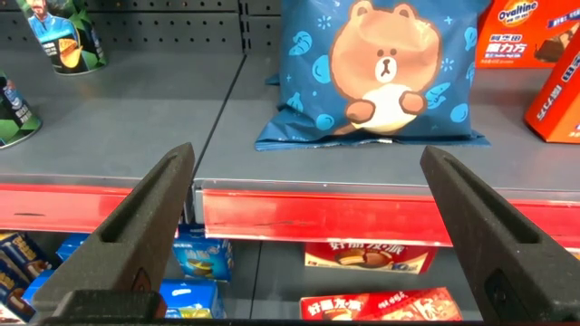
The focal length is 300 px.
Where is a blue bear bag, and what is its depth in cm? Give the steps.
Location: (381, 73)
Edge pixels: (279, 75), (474, 75)
Span in pixels = 474 - 279 = 195 px
Real span ~ 16.0 cm
Distance = focal length * real span / span in pixels = 300 * 16.0 / 195 = 24.6 cm
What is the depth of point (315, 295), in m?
0.584
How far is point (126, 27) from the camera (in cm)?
46.2
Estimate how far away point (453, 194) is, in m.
0.100
